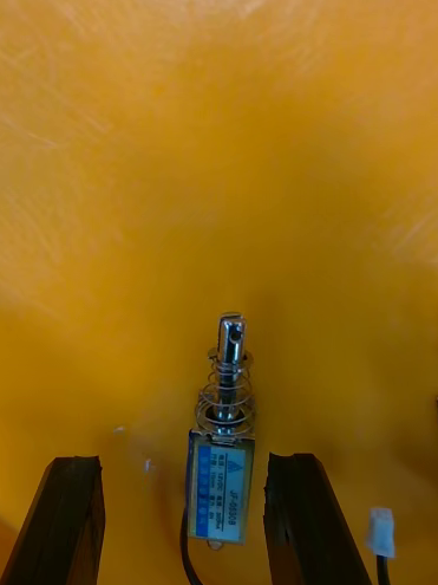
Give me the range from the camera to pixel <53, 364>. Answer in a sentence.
Pixel <53, 364> appears at a camera distance of 10.9 cm.
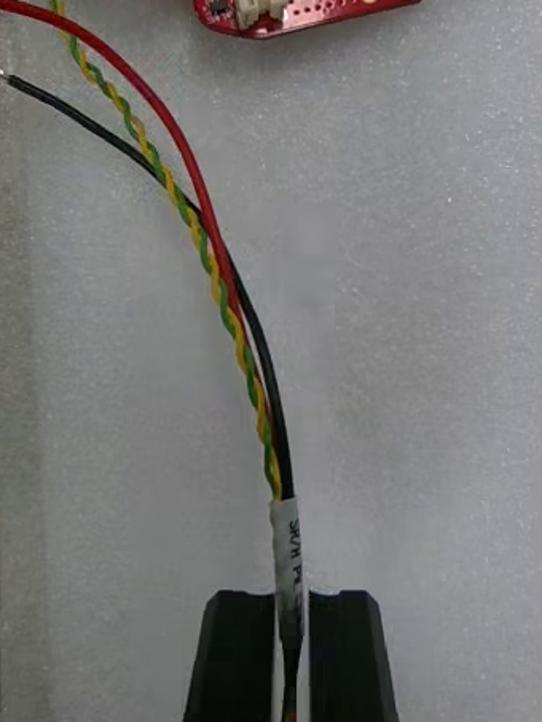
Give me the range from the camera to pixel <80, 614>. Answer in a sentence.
Pixel <80, 614> appears at a camera distance of 13.4 cm.
